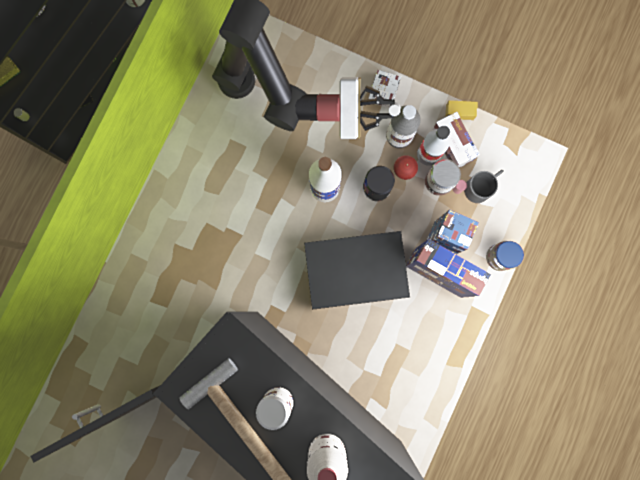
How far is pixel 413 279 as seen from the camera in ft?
5.77

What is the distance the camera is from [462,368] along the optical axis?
173.6cm

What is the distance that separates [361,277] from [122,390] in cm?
67.7

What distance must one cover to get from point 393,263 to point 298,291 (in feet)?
0.85

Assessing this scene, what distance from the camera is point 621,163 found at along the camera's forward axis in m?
2.54

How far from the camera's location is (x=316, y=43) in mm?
1827

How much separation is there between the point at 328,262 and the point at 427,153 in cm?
36.7

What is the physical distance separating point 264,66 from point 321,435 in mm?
746

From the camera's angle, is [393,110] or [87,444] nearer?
[393,110]

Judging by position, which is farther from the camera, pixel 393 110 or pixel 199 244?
pixel 199 244

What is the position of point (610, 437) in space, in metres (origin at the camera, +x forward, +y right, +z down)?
(2.432, 1.042, 0.709)

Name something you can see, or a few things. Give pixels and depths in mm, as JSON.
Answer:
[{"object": "bottle", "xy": [434, 146], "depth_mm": 1631}]

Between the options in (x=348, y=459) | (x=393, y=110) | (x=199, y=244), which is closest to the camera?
(x=348, y=459)

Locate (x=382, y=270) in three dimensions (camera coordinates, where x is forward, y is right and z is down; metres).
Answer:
(1.700, 0.157, 0.076)

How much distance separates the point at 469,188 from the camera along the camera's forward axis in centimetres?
171.9

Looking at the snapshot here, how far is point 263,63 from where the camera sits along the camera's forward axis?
55.23 inches

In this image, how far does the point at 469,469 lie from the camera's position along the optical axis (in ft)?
7.95

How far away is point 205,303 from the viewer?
5.765 feet
